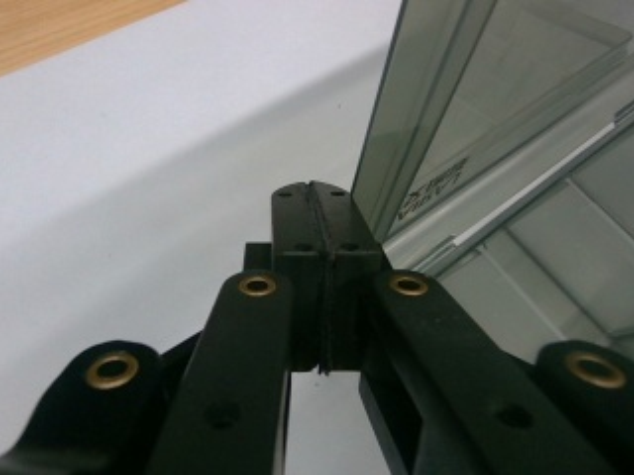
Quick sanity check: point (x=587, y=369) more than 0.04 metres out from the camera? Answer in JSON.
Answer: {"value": true}
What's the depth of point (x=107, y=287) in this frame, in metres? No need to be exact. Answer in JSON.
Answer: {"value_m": 0.16}
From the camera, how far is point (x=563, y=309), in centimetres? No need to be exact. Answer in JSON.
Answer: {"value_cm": 19}
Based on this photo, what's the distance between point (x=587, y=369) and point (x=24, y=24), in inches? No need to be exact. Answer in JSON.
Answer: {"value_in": 12}
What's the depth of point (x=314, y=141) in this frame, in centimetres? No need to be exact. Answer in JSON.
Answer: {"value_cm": 21}
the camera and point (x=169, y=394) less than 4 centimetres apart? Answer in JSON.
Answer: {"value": false}
